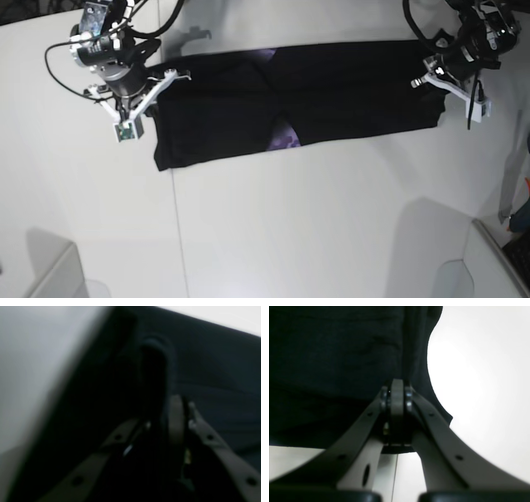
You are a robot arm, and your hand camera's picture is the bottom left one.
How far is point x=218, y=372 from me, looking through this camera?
16.4 cm.

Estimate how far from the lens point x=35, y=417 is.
15.8 cm.

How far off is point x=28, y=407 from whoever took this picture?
15.7 cm.

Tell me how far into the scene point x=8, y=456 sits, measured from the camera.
15.7 cm.

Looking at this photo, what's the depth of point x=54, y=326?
15.6 cm.

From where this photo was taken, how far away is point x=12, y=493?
16.1 cm.

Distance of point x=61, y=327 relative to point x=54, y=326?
0.5 cm.

